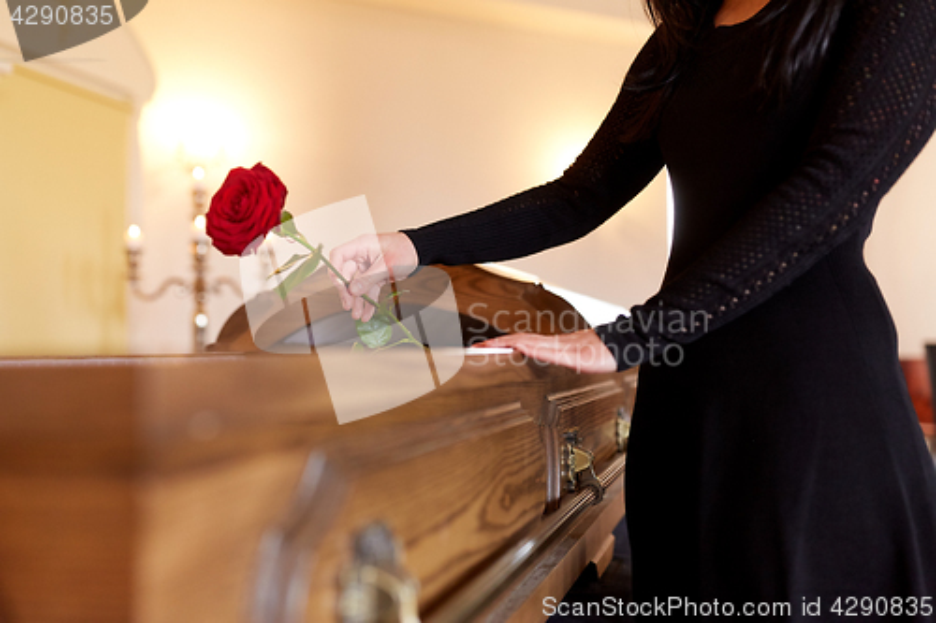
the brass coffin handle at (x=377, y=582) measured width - 9 centimeters
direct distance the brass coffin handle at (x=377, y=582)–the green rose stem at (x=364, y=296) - 45 centimeters
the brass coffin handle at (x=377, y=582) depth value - 82 centimeters
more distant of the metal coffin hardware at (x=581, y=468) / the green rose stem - The metal coffin hardware
